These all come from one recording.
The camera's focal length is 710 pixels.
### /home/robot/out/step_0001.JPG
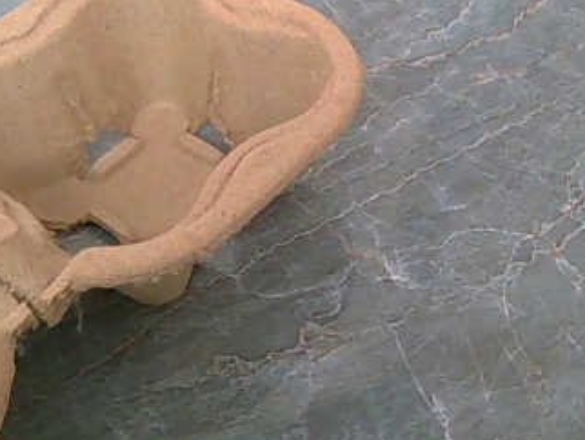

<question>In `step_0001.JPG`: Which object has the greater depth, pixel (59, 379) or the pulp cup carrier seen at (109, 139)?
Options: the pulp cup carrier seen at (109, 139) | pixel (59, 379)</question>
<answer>the pulp cup carrier seen at (109, 139)</answer>
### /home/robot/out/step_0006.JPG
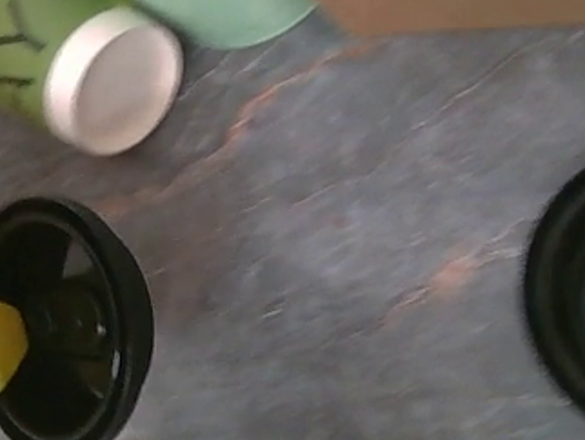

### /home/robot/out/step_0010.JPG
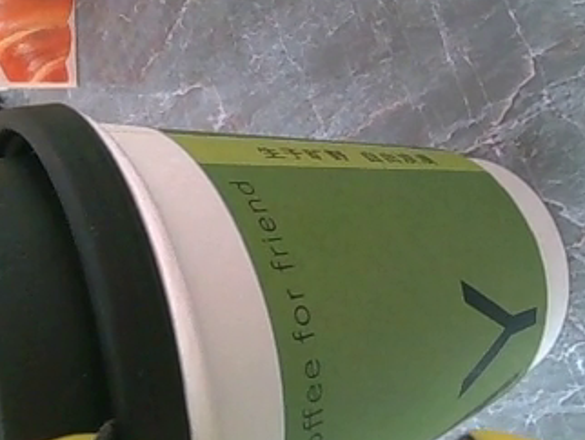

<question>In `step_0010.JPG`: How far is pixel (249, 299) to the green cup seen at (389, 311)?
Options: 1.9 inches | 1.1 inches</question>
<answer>1.1 inches</answer>
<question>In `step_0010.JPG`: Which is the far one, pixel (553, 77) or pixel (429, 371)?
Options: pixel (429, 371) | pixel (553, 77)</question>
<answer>pixel (553, 77)</answer>
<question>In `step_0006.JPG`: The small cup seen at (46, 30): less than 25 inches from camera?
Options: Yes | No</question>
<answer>Yes</answer>
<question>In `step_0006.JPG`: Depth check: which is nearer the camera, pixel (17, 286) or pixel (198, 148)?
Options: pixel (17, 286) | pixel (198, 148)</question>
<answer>pixel (17, 286)</answer>
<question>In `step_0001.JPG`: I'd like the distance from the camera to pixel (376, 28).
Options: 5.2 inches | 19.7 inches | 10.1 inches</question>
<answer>10.1 inches</answer>
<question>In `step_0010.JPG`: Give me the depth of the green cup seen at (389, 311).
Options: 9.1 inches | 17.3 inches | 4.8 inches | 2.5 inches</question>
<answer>4.8 inches</answer>
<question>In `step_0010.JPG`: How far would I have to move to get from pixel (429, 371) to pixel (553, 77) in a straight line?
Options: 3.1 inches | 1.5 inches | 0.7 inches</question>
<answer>3.1 inches</answer>
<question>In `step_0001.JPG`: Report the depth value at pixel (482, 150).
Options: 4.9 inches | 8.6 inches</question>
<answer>8.6 inches</answer>
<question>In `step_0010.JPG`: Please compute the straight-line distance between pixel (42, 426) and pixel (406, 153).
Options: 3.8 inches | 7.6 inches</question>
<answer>3.8 inches</answer>
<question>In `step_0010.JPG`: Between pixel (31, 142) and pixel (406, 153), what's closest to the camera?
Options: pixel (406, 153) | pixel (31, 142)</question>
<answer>pixel (31, 142)</answer>
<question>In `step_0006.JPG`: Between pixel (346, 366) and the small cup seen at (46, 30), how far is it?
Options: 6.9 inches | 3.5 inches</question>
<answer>6.9 inches</answer>
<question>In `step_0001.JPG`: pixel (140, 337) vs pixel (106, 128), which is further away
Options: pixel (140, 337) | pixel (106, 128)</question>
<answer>pixel (106, 128)</answer>
